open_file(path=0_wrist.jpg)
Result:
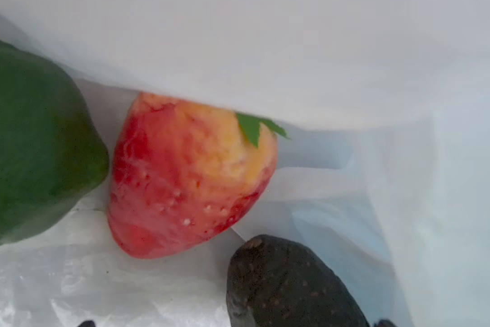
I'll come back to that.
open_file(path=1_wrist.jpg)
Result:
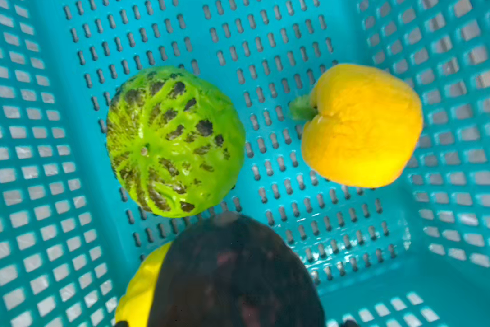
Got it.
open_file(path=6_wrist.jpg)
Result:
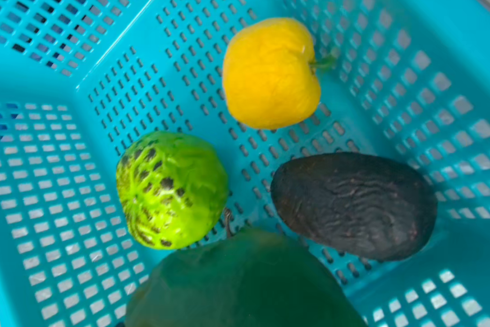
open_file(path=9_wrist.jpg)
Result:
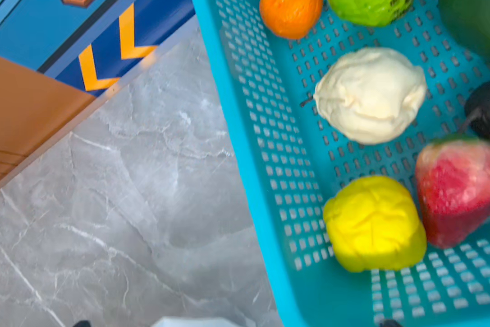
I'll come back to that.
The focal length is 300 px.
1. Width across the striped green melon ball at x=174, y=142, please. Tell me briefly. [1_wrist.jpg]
The striped green melon ball at x=174, y=142: about 6.6 centimeters.
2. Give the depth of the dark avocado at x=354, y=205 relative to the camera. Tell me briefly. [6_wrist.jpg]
That's 15.2 centimeters.
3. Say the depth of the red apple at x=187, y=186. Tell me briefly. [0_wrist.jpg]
It's about 10.0 centimeters away.
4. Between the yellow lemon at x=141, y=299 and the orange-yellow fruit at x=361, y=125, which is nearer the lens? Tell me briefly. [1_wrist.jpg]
the orange-yellow fruit
